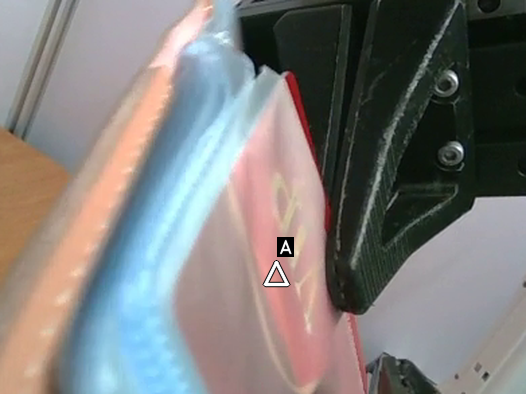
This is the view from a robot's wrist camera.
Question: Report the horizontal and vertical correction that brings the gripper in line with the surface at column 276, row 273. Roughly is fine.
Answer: 0.00 m to the left; 0.03 m up

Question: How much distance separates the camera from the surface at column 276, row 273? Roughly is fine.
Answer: 0.07 m

